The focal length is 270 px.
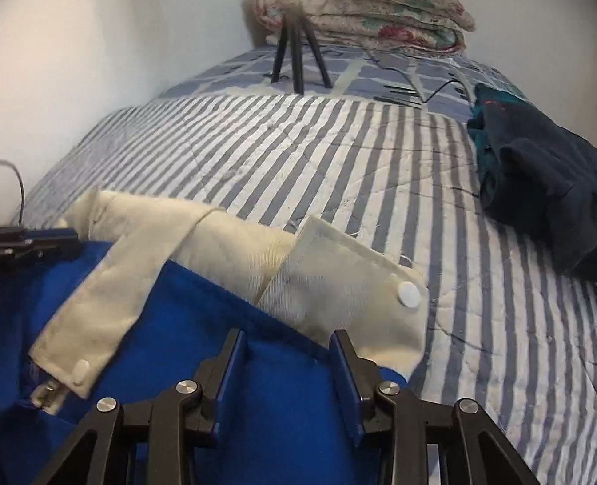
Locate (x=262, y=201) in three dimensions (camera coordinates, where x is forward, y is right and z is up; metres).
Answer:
(0.221, -0.029, 0.033)

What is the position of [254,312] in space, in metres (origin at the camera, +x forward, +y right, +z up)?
(0.112, -0.019, -0.030)

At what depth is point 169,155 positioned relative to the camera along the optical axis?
29.3 cm

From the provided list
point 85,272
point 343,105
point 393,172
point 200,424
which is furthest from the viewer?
point 343,105

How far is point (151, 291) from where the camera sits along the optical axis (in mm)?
119

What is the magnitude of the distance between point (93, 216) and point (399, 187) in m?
0.25

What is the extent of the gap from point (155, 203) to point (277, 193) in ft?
0.34

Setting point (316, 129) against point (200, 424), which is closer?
point (200, 424)

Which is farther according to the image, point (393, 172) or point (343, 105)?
point (343, 105)

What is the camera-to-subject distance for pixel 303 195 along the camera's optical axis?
0.731ft

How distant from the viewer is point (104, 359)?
93 mm

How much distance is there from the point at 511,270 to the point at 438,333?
0.09m

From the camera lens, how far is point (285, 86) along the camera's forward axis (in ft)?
1.42

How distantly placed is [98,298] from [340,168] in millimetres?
218

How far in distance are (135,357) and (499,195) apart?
0.28 meters

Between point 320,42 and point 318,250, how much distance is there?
952mm

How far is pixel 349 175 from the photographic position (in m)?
0.24

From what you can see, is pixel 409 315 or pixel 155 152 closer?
pixel 409 315

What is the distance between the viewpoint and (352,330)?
0.11 meters

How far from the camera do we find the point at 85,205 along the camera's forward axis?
0.553ft

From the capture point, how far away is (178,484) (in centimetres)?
3.3

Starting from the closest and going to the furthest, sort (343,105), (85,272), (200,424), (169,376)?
(200,424) < (169,376) < (85,272) < (343,105)

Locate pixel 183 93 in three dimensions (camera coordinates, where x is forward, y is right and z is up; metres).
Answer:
(0.500, -0.248, 0.335)
